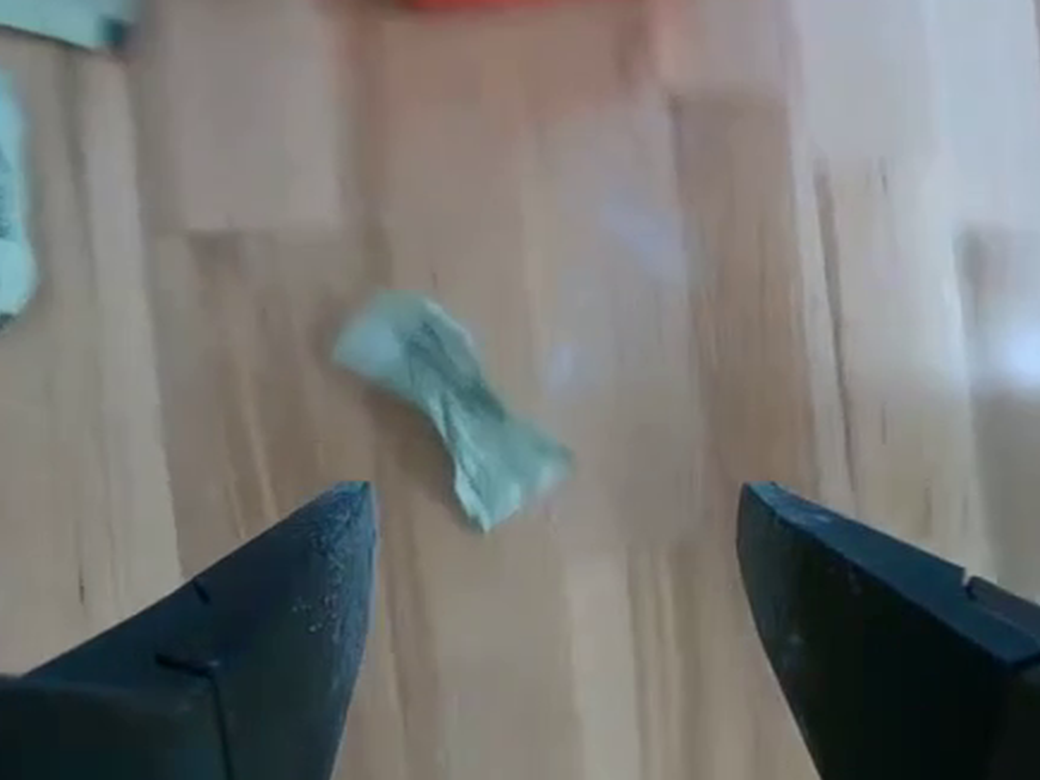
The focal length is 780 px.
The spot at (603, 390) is 0.000 metres above the table.
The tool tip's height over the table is 0.081 metres.
